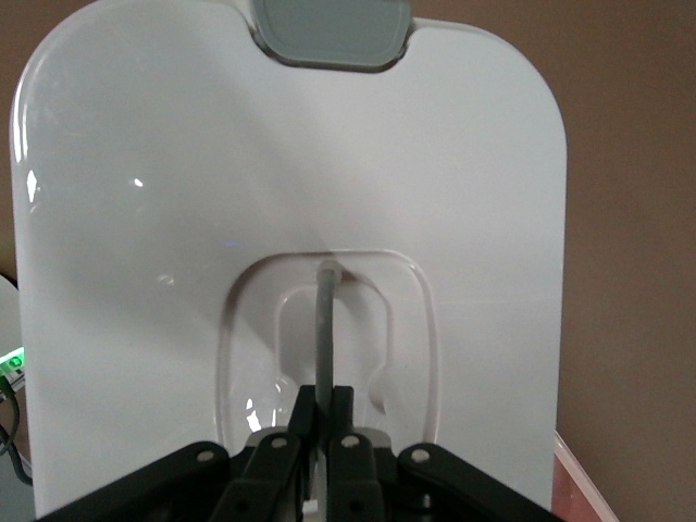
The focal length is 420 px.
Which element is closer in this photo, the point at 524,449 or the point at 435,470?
the point at 435,470

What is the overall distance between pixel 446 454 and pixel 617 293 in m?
0.474

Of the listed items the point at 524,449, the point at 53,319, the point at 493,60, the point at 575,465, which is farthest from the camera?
the point at 575,465

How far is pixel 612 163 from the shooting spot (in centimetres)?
45.3

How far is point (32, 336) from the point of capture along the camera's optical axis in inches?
6.59

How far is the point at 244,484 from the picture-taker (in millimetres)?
93

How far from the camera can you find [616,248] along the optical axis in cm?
47.7

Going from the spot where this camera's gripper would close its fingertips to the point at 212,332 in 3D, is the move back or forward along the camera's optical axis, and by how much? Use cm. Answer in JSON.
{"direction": "forward", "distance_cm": 2.7}

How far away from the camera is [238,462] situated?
11.6 cm

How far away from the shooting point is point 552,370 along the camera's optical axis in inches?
8.38

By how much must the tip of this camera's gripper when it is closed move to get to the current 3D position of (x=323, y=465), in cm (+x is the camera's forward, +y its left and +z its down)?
(-3.0, -0.1, 0.2)

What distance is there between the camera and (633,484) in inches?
21.83

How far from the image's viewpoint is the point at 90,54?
0.166 metres

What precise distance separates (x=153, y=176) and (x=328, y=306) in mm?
92

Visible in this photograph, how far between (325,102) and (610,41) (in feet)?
1.288

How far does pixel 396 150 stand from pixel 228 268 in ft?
0.306

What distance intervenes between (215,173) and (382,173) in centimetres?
7.4

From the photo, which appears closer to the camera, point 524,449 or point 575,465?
point 524,449

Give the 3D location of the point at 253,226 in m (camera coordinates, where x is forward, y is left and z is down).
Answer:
(0.189, 0.044, -0.017)

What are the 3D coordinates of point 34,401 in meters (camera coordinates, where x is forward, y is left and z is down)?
(0.170, 0.129, 0.055)

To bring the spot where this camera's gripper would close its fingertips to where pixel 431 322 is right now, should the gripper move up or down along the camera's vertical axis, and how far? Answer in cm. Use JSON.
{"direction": "up", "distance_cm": 3.4}

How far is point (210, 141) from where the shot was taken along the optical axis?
180 millimetres

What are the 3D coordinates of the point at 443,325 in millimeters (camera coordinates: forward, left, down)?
(208, -45, 30)

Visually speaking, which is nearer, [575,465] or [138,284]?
[138,284]

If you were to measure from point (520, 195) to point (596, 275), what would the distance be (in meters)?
0.352

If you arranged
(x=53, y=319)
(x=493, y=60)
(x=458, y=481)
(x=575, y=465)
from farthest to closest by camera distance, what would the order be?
1. (x=575, y=465)
2. (x=493, y=60)
3. (x=53, y=319)
4. (x=458, y=481)

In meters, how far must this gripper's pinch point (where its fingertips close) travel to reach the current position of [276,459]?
0.056
